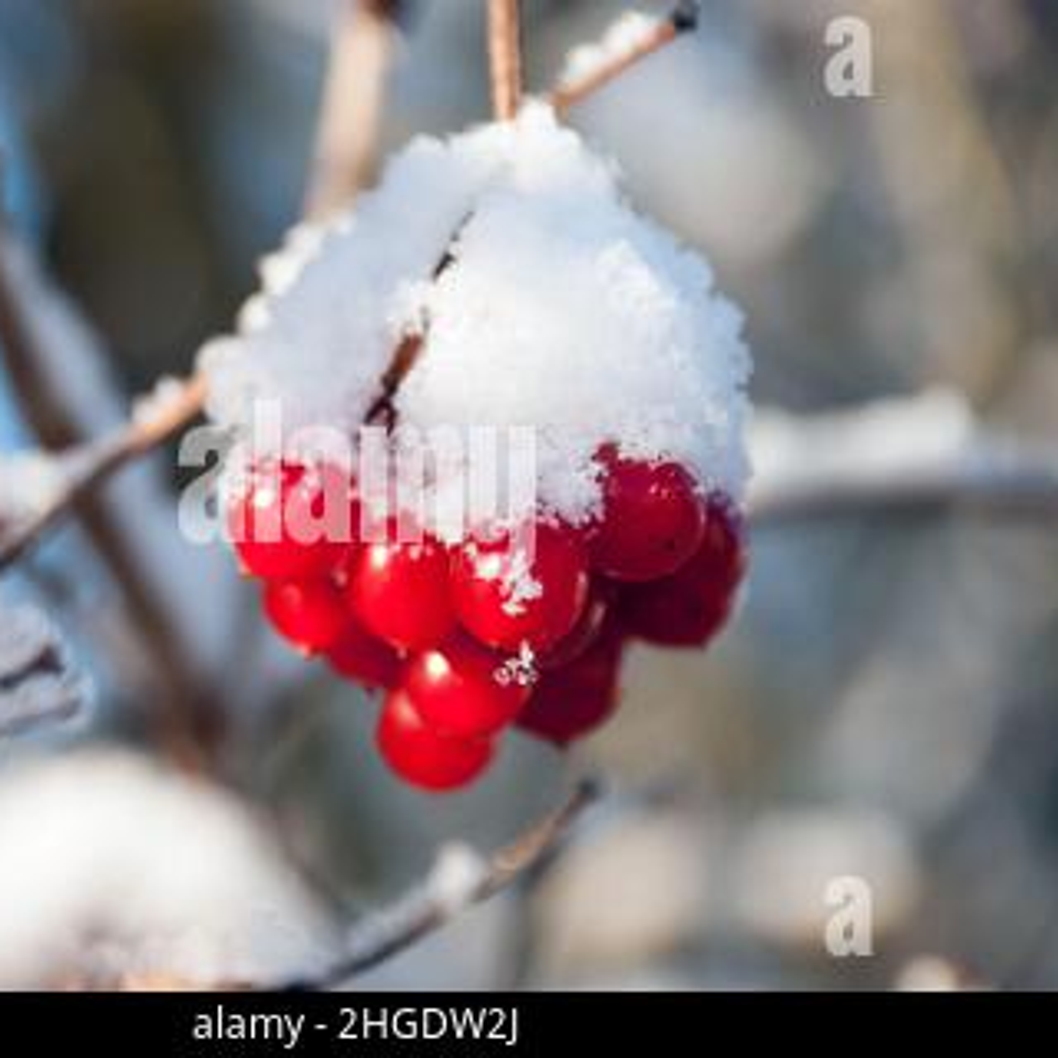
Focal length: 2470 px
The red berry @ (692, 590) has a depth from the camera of 0.171 m.
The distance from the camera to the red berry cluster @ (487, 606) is 0.157 m.
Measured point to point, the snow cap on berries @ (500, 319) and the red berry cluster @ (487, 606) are 0.019 m apart.
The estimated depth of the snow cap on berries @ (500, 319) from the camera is 0.161 m.
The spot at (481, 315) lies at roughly 0.161 m from the camera.
